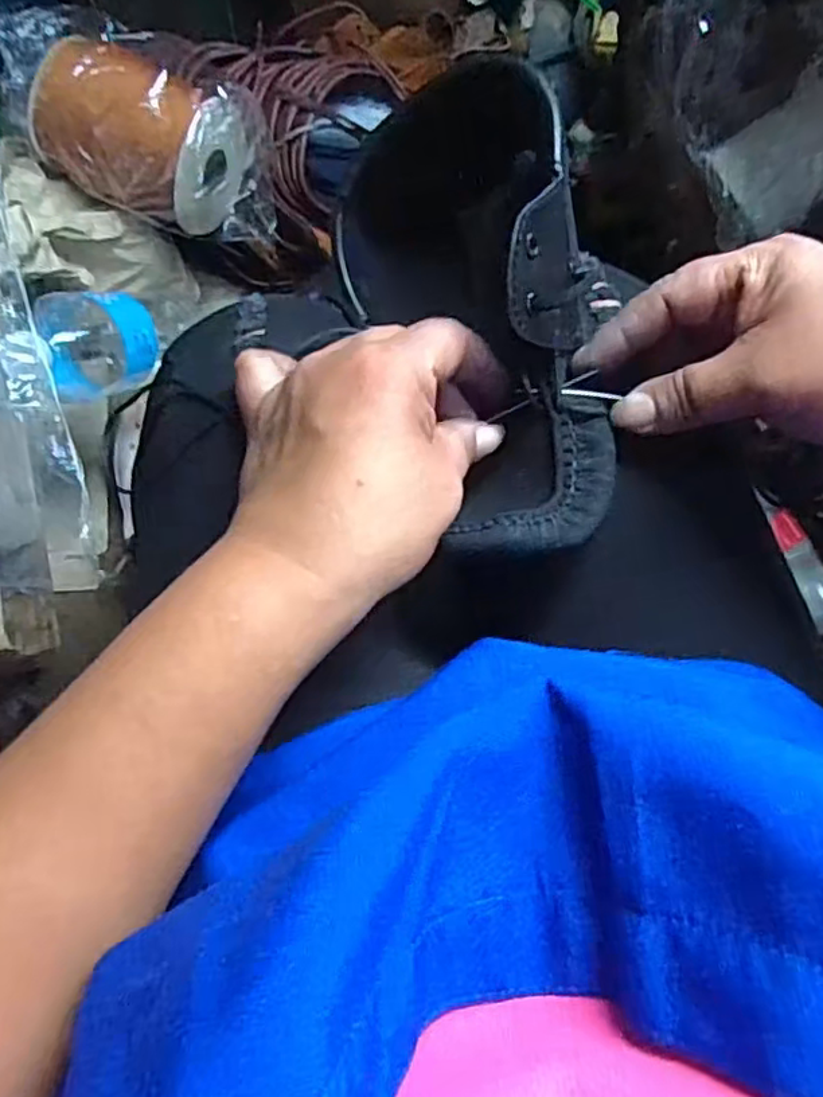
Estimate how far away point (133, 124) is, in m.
0.57
